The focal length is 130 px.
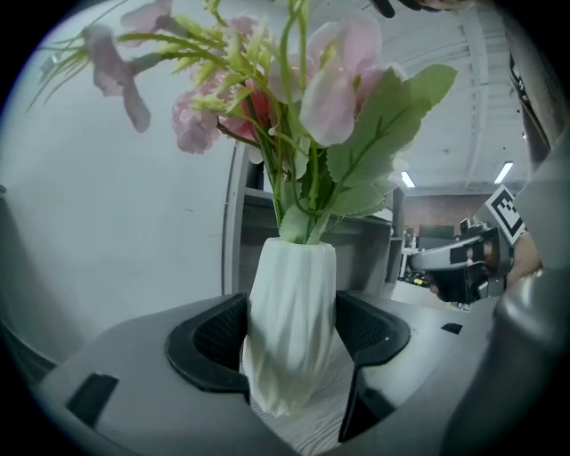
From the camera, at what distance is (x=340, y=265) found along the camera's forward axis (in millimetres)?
541

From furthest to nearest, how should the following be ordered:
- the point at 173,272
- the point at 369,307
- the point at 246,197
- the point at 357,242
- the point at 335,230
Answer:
the point at 357,242 → the point at 335,230 → the point at 173,272 → the point at 246,197 → the point at 369,307

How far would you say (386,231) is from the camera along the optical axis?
20.80 inches

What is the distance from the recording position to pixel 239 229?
195 mm

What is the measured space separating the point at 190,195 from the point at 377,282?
30.59 inches

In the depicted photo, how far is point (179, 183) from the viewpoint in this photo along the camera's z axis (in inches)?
9.85

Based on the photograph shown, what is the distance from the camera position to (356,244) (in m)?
0.59

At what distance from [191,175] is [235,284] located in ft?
0.86

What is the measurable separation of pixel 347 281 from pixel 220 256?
1.829ft

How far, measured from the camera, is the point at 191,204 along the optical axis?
268 millimetres

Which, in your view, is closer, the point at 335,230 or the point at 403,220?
the point at 335,230

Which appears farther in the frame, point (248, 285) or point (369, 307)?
point (248, 285)

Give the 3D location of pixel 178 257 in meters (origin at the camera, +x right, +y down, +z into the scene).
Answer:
(-0.251, 0.070, 0.257)

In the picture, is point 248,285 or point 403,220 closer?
point 248,285

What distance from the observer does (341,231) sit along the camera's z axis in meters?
0.52

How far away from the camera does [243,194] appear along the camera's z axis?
0.19 meters

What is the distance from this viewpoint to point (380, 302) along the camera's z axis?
75 millimetres

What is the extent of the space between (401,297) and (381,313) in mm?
737

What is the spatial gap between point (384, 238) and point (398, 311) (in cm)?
60.7

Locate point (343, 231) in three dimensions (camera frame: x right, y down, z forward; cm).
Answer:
(23.1, 1.5, 52.7)

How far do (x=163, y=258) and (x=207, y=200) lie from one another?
171 millimetres

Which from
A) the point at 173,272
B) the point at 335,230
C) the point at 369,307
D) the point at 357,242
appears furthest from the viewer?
the point at 357,242

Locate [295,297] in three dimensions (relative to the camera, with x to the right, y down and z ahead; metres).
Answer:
(0.005, 0.045, 0.080)
